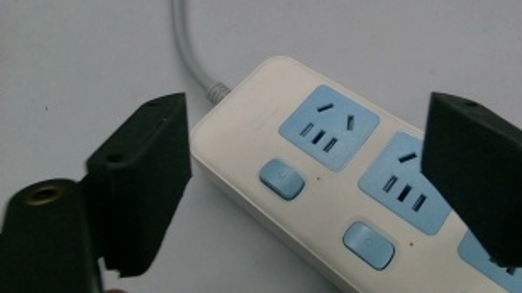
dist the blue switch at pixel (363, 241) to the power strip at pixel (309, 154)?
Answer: 1.6 inches
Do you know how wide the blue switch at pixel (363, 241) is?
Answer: 0.4 inches
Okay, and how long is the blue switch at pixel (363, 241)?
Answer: 0.7 inches
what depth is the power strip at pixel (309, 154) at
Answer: 6.2 inches
